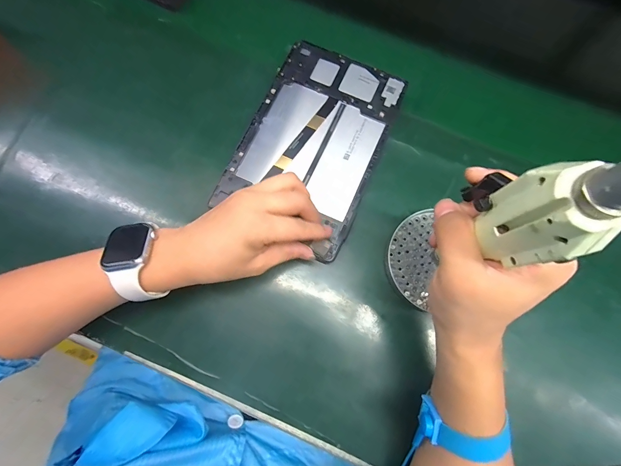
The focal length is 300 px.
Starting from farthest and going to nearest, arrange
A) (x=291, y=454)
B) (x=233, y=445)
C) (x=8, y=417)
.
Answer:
(x=8, y=417) > (x=291, y=454) > (x=233, y=445)

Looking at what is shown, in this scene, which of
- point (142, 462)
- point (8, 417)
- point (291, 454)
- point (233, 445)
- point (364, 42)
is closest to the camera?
point (142, 462)

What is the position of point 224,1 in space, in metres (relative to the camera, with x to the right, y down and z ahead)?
(-0.135, -0.363, 0.474)

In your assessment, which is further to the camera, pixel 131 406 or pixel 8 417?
pixel 8 417

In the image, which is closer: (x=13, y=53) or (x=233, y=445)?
(x=233, y=445)

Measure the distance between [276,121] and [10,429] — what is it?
1.26m

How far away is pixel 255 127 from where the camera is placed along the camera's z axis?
35.1 centimetres

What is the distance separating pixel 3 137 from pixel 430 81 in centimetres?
66.0

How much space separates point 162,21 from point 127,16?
4.5 centimetres

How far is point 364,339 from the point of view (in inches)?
12.90

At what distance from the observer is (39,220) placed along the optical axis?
0.37 metres

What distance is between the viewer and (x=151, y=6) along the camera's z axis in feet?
1.38

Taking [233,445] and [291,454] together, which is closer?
[233,445]

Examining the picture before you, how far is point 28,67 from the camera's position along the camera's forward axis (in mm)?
419

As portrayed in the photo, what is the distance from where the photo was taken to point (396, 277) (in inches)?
13.13

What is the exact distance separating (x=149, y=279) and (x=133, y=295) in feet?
0.08

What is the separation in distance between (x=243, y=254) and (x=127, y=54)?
39.8 centimetres

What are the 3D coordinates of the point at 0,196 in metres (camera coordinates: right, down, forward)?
(-0.371, -0.044, 0.361)

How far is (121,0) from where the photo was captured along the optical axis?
1.352 feet

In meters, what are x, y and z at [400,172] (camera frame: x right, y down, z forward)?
(0.112, -0.075, 0.375)

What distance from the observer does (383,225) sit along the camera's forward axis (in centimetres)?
35.8

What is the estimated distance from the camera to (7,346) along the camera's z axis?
0.800 ft

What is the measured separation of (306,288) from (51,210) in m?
0.32
